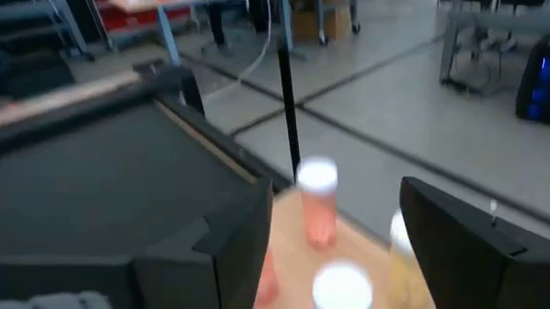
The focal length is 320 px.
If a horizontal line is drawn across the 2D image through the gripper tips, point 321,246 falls below it.
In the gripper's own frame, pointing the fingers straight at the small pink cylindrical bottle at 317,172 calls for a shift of 0.2cm left and 4.1cm down.
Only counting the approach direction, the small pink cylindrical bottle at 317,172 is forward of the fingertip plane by 9.1cm.
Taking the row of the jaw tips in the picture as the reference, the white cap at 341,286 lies below it.
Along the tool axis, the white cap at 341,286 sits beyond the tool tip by 1.3cm.
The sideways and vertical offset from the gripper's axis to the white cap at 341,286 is 0.6cm right and 5.8cm down.
